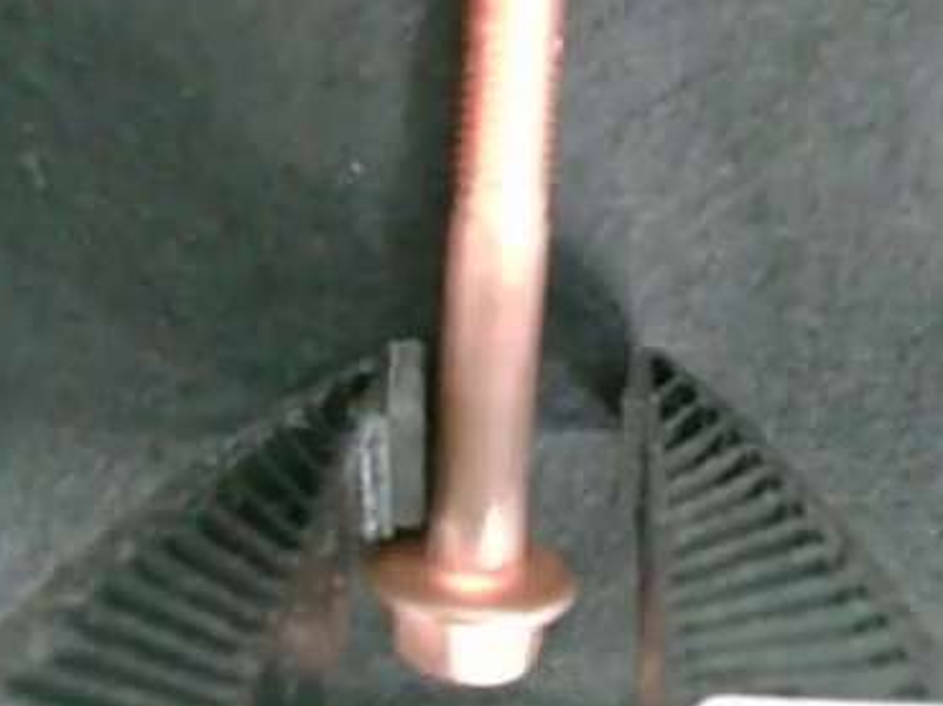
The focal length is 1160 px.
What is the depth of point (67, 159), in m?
0.117
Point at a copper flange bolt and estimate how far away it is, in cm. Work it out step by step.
Pixel: (470, 595)
Endpoints: (468, 6), (473, 684)
Size in the image = √((473 - 468)² + (684 - 6)²) = 678 px
True size ≈ 6.7 cm
Distance = focal length × true size / size in the image = 1160 × 6.7 / 678 = 11.5 cm
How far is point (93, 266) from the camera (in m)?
0.121
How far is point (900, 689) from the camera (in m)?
0.083
